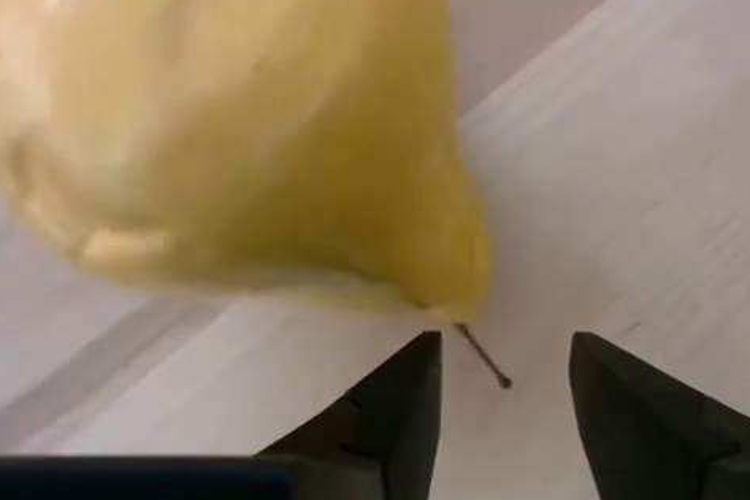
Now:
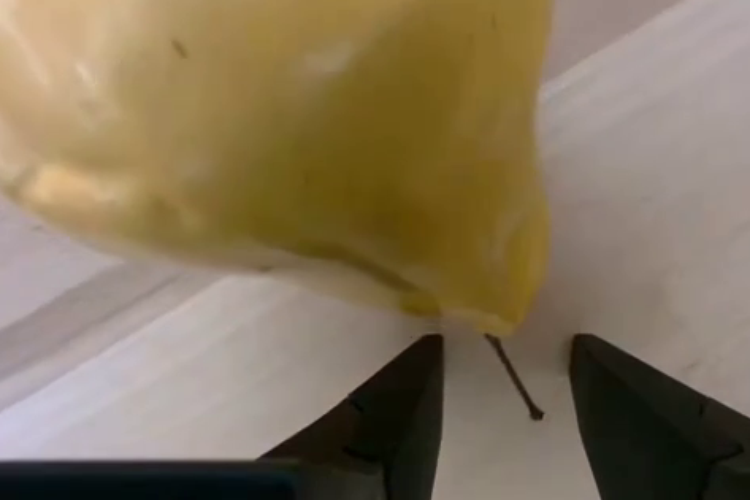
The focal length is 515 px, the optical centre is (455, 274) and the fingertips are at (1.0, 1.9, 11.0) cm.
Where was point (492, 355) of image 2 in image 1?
[462, 339]
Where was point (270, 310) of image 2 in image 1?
[272, 330]
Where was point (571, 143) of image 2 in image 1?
[502, 154]
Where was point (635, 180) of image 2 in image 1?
[559, 177]
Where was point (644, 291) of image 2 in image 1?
[583, 269]
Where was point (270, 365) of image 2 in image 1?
[274, 383]
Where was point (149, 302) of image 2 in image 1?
[168, 337]
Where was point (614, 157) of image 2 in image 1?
[539, 161]
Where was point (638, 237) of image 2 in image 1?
[570, 225]
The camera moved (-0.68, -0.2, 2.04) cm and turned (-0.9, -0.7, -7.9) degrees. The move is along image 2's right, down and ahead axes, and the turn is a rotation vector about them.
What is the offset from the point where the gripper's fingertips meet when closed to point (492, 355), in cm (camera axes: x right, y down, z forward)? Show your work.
Same point in image 1: (462, 339)
Lens distortion: small
Corrected for the turn = (462, 339) rotated by (0.9, 0.7, 7.9) degrees = (460, 332)
Disparity in x = 460 - 492 = -32 px
Pixels from centre = 460 - 455 = 5 px
Depth = (focal length * move right - pixels from centre * move ahead) / disparity = (515 * (-0.68) - 5 * 2.04) / (-32) = (-350.2 - 10.2) / (-32) = -360.4 / (-32) = 11.3 cm
Right of the camera = (x - centre x) * depth / focal length = (492 - 455) * 11.3 / 515 = 0.8 cm
Down from the camera = (y - centre y) * depth / focal length = (355 - 274) * 11.3 / 515 = 1.8 cm
From the fingertips = (right, down, depth) - fingertips = (0.8, 1.8, 11.3) - (1.0, 1.9, 11.0) = (-0.2, -0.1, 0.3) cm
Would closing now pinch that exact spot? yes
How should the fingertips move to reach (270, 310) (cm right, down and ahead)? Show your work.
Same point in image 1: (272, 330)
Lens distortion: small
Corrected for the turn = (272, 330) rotated by (0.9, 0.7, 7.9) degrees = (274, 297)
Disparity in y = 297 - 310 = -13 px
Pixels from centre = 297 - 274 = 23 px
Depth = (focal length * move down - pixels from centre * move ahead) / disparity = (515 * (-0.2) - 23 * 2.04) / (-13) = (-103 - 46.92) / (-13) = -149.92 / (-13) = 11.5 cm
Right of the camera = (x - centre x) * depth / focal length = (270 - 455) * 11.5 / 515 = -4.1 cm
Down from the camera = (y - centre y) * depth / focal length = (310 - 274) * 11.5 / 515 = 0.8 cm
From the fingertips = (right, down, depth) - fingertips = (-4.1, 0.8, 11.5) - (1.0, 1.9, 11.0) = (-5.1, -1.1, 0.5) cm
Would closing now pinch that exact spot? no
